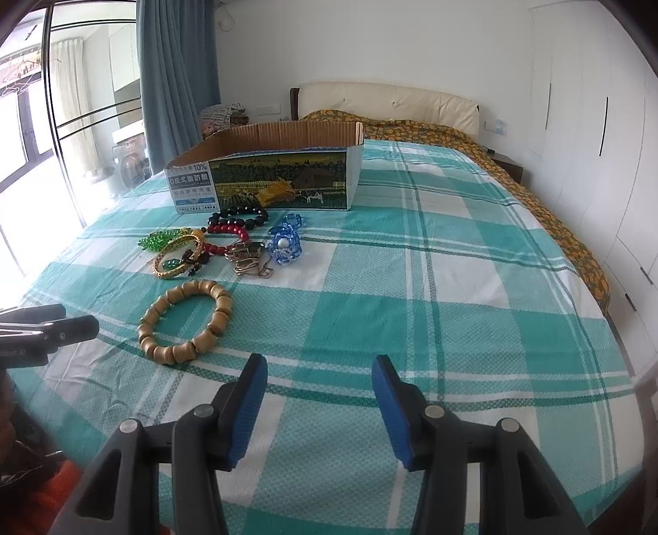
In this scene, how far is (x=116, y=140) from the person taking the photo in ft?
6.211

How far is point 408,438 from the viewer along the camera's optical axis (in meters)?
0.064

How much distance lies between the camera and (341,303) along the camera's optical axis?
214 millimetres

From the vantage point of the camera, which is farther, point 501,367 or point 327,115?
point 327,115

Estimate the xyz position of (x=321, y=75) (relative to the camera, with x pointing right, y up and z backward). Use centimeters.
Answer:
(-4.9, 180.2, -201.9)

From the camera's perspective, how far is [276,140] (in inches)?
18.63

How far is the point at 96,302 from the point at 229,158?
245 mm

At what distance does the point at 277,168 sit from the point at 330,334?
0.225 m

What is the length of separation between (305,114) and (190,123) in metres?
1.033

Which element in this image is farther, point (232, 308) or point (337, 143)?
point (337, 143)

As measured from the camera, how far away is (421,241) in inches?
11.31

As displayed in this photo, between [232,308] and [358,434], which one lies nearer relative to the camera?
[358,434]

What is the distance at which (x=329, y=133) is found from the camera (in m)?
0.456

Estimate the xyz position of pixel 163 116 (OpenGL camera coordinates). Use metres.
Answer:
(-1.135, 1.095, -1.373)

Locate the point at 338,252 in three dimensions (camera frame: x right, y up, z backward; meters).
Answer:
(0.010, 0.015, -0.271)

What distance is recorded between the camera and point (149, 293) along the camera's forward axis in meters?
0.227

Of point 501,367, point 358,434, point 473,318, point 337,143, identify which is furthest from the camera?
point 337,143

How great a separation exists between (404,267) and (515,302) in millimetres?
118

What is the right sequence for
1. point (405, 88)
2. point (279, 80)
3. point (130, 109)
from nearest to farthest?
point (130, 109), point (405, 88), point (279, 80)

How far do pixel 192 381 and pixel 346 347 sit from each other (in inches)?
4.42

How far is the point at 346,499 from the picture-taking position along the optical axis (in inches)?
3.88

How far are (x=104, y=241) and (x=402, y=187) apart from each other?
0.510 metres

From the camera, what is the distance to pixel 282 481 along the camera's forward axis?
10.6cm
